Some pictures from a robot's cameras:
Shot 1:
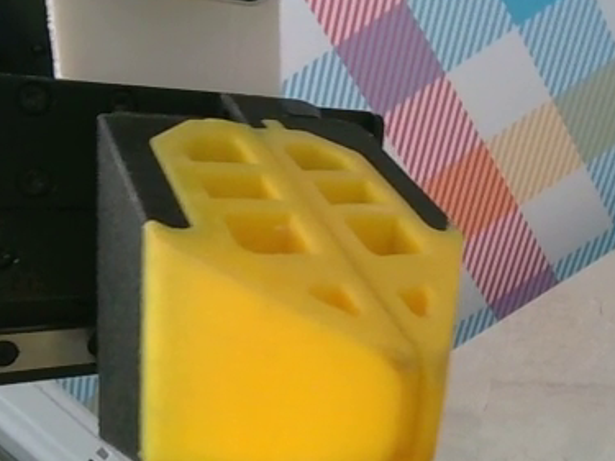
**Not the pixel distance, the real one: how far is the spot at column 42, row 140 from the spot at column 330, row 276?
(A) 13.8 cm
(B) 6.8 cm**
(B) 6.8 cm

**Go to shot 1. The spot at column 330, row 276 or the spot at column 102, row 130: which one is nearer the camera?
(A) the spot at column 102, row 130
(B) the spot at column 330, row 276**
(B) the spot at column 330, row 276

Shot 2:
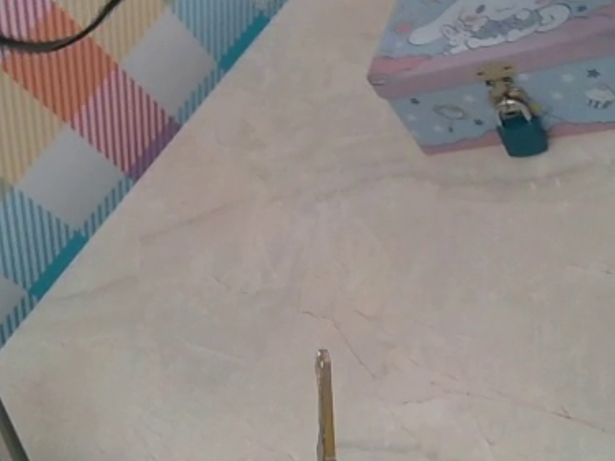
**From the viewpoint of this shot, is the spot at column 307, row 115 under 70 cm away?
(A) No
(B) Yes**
(B) Yes

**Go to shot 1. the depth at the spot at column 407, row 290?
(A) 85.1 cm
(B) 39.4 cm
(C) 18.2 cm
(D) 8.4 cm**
(D) 8.4 cm

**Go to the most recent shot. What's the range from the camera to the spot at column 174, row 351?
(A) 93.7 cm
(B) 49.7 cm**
(B) 49.7 cm

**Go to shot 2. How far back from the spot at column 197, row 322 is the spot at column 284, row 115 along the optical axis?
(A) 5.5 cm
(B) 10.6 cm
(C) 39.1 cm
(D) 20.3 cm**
(B) 10.6 cm

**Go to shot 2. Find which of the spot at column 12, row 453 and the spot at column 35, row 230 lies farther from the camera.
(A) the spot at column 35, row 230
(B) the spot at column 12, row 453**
(A) the spot at column 35, row 230

